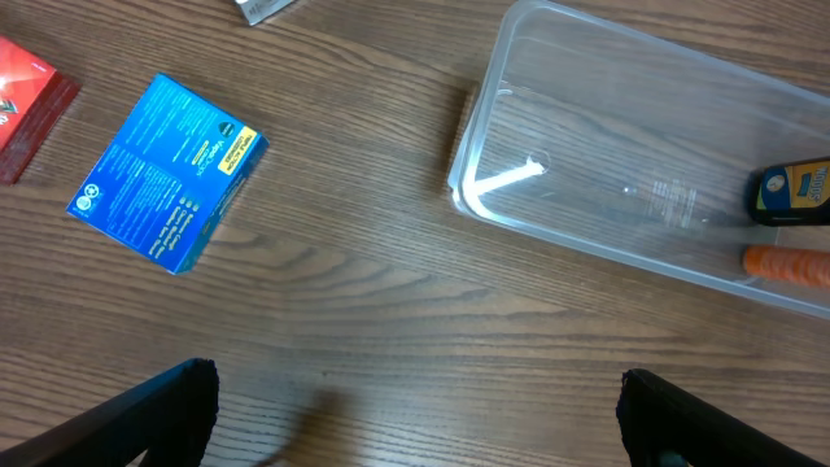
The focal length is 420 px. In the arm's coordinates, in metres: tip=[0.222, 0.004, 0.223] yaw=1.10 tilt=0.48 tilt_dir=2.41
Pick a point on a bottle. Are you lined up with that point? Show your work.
Bottle: at (787, 186)
Spot straight below the gripper: (374, 281)
Gap right in the image ≈ 0.324 m
Gap up in the image ≈ 0.078 m
Image right, in the arm's axes = (cos(yaw), sin(yaw)) = (cos(1.10), sin(1.10)) = (0.454, 0.891)
Image up, in the arm's axes = (-sin(yaw), cos(yaw)) = (-0.891, 0.454)
Move = gap right · image right + gap up · image up = 0.324 · (0.454, 0.891) + 0.078 · (-0.891, 0.454) = (0.078, 0.324) m
Goal = tip + move = (0.222, 0.004) + (0.078, 0.324) = (0.300, 0.328) m
Distance to move = √(0.078² + 0.324²) = 0.333 m
Lined up (within 0.02 m)? 0.333 ≥ 0.02, so no
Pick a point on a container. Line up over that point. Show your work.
Container: at (624, 130)
Spot straight below the gripper: (374, 281)
Gap right in the image ≈ 0.206 m
Gap up in the image ≈ 0.126 m
Image right, in the arm's axes = (cos(yaw), sin(yaw)) = (cos(1.10), sin(1.10)) = (0.454, 0.891)
Image up, in the arm's axes = (-sin(yaw), cos(yaw)) = (-0.891, 0.454)
Move = gap right · image right + gap up · image up = 0.206 · (0.454, 0.891) + 0.126 · (-0.891, 0.454) = (-0.019, 0.241) m
Goal = tip + move = (0.222, 0.004) + (-0.019, 0.241) = (0.203, 0.245) m
Distance to move = √((-0.019)² + 0.241²) = 0.242 m
Lined up before moving (within 0.02 m)? 0.242 ≥ 0.02, so no
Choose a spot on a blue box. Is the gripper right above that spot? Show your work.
Blue box: at (183, 155)
Spot straight below the gripper: (374, 281)
Gap right in the image ≈ -0.130 m
Gap up in the image ≈ 0.088 m
Image right, in the arm's axes = (cos(yaw), sin(yaw)) = (cos(1.10), sin(1.10)) = (0.454, 0.891)
Image up, in the arm's axes = (-sin(yaw), cos(yaw)) = (-0.891, 0.454)
Move = gap right · image right + gap up · image up = -0.130 · (0.454, 0.891) + 0.088 · (-0.891, 0.454) = (-0.137, -0.076) m
Goal = tip + move = (0.222, 0.004) + (-0.137, -0.076) = (0.085, -0.072) m
Distance to move = √((-0.137)² + (-0.076)²) = 0.157 m
Lined up (within 0.02 m)? 0.157 ≥ 0.02, so no
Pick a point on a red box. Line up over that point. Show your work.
Red box: at (39, 92)
Spot straight below the gripper: (374, 281)
Gap right in the image ≈ -0.220 m
Gap up in the image ≈ 0.125 m
Image right, in the arm's axes = (cos(yaw), sin(yaw)) = (cos(1.10), sin(1.10)) = (0.454, 0.891)
Image up, in the arm's axes = (-sin(yaw), cos(yaw)) = (-0.891, 0.454)
Move = gap right · image right + gap up · image up = -0.220 · (0.454, 0.891) + 0.125 · (-0.891, 0.454) = (-0.211, -0.139) m
Goal = tip + move = (0.222, 0.004) + (-0.211, -0.139) = (0.011, -0.135) m
Distance to move = √((-0.211)² + (-0.139)²) = 0.253 m
Lined up before moving (within 0.02 m)? 0.253 ≥ 0.02, so no
